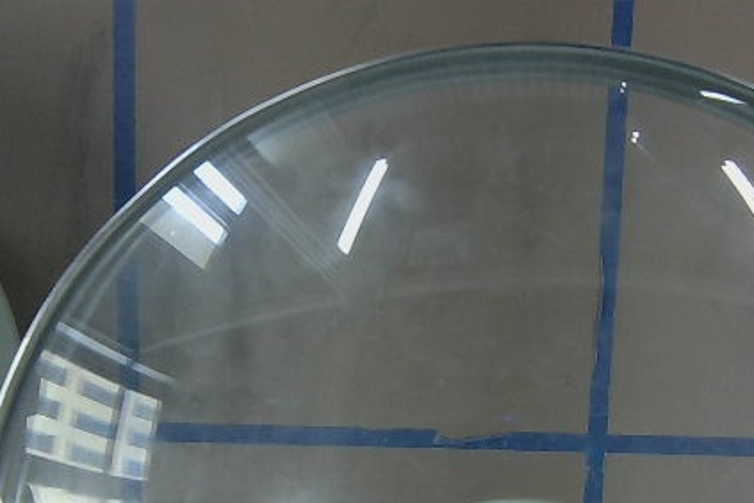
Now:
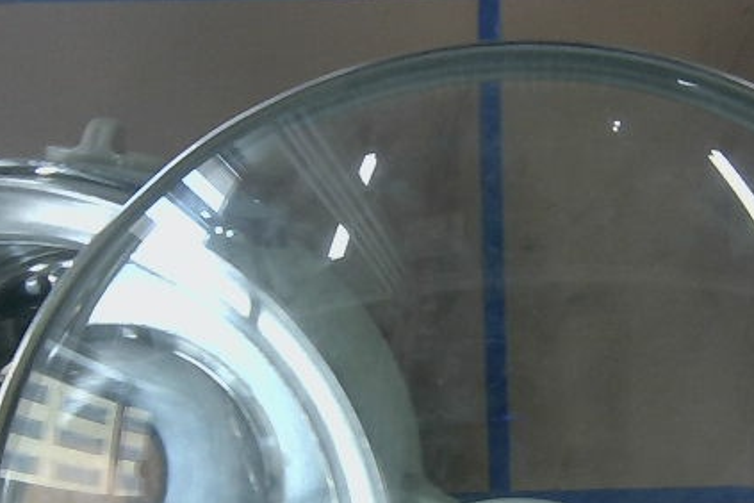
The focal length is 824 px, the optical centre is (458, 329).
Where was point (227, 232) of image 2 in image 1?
out of view
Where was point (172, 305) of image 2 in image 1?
out of view
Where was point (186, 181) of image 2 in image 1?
moved
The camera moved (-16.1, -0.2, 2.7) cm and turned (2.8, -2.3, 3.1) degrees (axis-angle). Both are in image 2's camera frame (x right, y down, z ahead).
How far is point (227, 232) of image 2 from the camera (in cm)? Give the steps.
Match in image 1: out of view, so can't triangulate
Depth by eye ~ 21.5 cm
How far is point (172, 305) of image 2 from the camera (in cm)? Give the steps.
Match in image 1: out of view, so can't triangulate
Depth by eye ~ 22.2 cm
